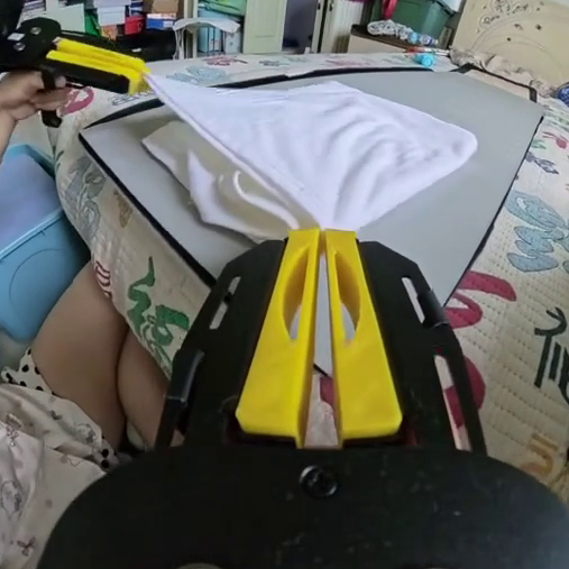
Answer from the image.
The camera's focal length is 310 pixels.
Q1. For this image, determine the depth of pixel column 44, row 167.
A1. Maybe 913 mm.

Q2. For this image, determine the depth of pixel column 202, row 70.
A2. Maybe 803 mm.

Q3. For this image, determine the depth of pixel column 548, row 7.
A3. Maybe 1314 mm.

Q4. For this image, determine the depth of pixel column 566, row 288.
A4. Maybe 297 mm.

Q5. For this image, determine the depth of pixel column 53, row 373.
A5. Maybe 507 mm.

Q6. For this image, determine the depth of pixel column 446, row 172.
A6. Maybe 420 mm.

